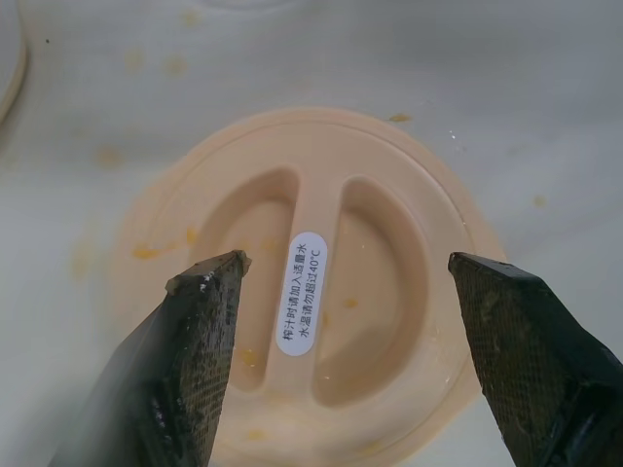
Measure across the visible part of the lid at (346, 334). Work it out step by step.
Real size: about 13.1 cm
Edges: (209, 137), (422, 444)
Size in the image = sqrt((422 - 209)^2 + (444 - 137)^2) = 374 px
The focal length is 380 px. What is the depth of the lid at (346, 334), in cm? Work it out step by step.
Depth = focal length * real size / size in the image = 380 * 13.1 / 374 = 13.3 cm
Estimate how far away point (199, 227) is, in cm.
13.8
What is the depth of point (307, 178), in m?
0.139
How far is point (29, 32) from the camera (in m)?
0.179
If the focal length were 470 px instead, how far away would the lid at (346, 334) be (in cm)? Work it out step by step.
Depth = focal length * real size / size in the image = 470 * 13.1 / 374 = 16.5 cm
